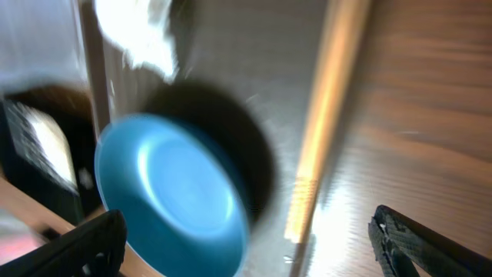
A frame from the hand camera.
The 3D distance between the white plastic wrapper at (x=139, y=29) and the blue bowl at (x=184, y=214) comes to 22 cm.
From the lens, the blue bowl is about 31 cm away.
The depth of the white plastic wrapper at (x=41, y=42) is 35 cm.
